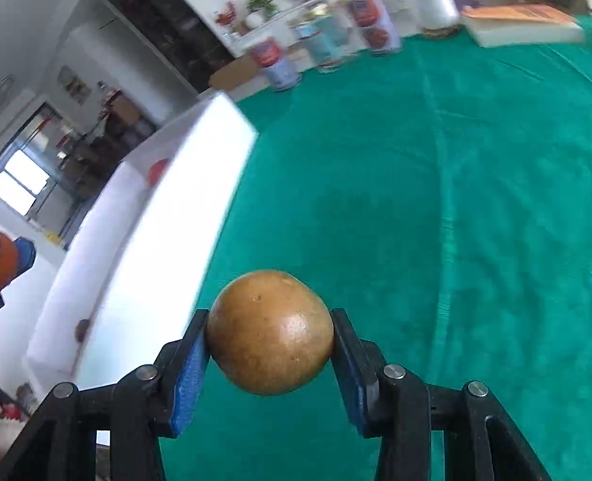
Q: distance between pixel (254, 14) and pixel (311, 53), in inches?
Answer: 105.9 in.
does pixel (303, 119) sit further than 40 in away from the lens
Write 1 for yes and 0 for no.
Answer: 0
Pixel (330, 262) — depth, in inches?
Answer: 9.8 in.
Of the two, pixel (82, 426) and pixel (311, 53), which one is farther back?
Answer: Pixel (311, 53).
